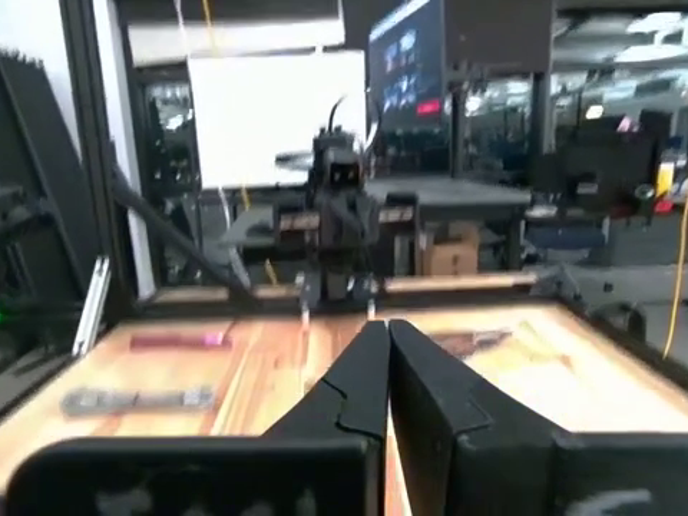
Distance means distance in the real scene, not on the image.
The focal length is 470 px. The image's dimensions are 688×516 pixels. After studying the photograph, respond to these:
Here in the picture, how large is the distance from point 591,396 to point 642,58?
4027 mm

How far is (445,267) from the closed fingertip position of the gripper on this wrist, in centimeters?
304.0

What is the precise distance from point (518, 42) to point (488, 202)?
2.811m

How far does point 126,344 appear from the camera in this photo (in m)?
0.675

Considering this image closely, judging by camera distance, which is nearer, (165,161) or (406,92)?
(406,92)

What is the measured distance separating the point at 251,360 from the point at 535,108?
3548 millimetres

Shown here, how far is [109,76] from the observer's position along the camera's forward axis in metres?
3.293

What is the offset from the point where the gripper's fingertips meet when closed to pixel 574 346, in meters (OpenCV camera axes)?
(0.293, 0.098, 0.502)

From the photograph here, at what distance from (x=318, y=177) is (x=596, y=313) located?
1.455ft

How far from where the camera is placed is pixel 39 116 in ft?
9.063

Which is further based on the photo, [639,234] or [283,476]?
[639,234]

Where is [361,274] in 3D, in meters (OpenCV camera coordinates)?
(0.031, 0.028, 0.793)

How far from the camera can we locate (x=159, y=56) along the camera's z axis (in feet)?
11.101

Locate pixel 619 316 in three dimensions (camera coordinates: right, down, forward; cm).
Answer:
(39.0, 8.2, 65.2)

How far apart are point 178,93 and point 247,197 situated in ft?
3.369

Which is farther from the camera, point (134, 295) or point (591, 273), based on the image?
point (591, 273)

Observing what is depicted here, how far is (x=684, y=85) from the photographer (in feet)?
11.767

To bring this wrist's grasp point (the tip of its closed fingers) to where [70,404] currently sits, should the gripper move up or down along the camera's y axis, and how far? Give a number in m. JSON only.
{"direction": "down", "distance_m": 0.140}

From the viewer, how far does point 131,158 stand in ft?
11.391

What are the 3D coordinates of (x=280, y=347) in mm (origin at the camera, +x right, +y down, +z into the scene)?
(-88, 123, 644)

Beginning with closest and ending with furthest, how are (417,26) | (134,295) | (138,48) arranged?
(134,295)
(417,26)
(138,48)

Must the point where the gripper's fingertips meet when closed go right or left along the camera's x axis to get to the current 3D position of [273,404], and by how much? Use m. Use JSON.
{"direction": "left", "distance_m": 0.088}

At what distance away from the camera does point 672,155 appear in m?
2.355

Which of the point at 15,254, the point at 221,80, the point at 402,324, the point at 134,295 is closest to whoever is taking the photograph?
the point at 402,324

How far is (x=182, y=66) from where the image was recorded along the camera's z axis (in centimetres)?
343.1

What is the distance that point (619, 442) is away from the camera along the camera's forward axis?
35 mm

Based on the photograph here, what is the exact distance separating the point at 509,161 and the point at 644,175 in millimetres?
1489
